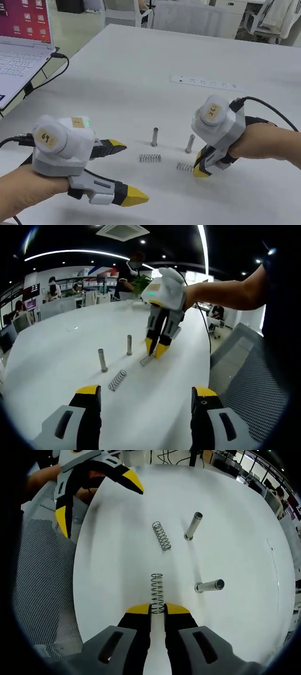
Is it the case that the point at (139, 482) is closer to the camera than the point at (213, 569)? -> yes
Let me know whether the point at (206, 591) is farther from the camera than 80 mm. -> yes
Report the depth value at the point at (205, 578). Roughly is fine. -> 144 mm
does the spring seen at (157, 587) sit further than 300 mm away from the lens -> no
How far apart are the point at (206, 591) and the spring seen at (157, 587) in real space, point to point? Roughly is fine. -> 77 mm
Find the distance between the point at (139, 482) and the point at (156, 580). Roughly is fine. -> 156 mm
